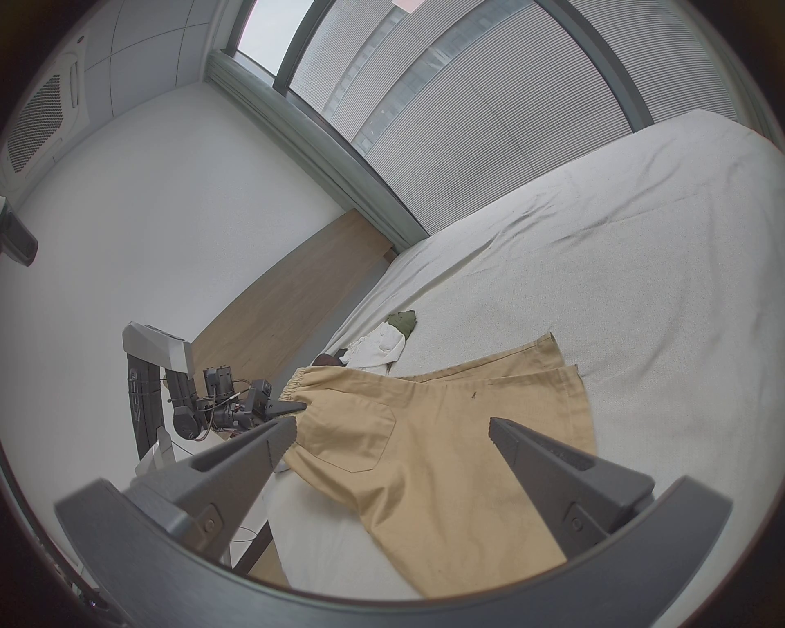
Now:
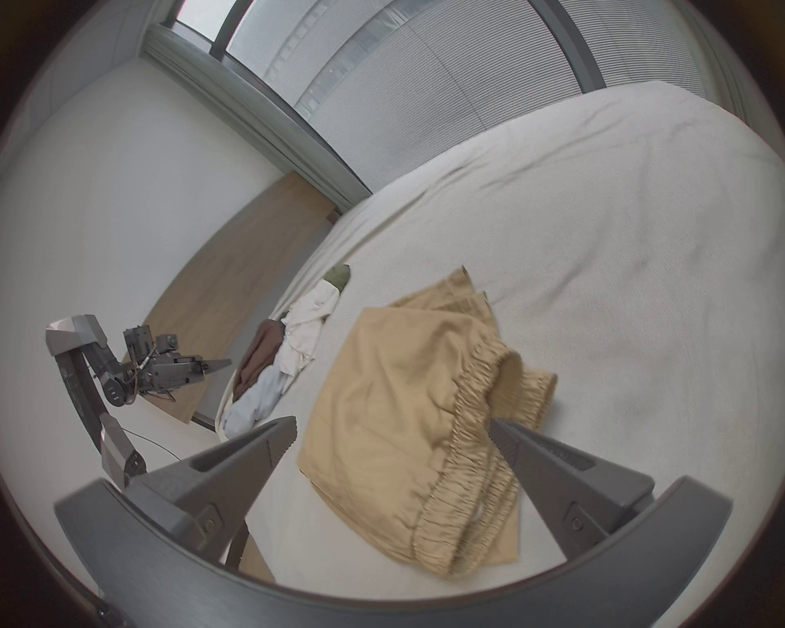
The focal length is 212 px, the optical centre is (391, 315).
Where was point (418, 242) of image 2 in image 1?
[493, 297]
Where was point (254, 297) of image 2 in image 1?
[310, 327]
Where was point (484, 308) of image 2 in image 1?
[576, 381]
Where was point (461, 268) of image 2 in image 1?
[549, 334]
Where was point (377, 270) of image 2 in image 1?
[447, 321]
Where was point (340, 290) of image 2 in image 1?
[406, 337]
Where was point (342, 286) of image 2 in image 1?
[408, 333]
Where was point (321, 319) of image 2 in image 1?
[387, 365]
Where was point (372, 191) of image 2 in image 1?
[429, 233]
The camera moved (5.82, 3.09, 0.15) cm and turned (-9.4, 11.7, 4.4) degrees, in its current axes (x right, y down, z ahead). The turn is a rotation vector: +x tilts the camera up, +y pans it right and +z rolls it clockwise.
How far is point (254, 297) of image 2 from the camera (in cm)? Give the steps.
Same point in image 1: (310, 327)
Lens distortion: too large to triangulate
Estimated depth: about 93.1 cm
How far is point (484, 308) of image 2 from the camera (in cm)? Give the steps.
Same point in image 1: (576, 381)
Lens distortion: too large to triangulate
Estimated depth: about 20.5 cm
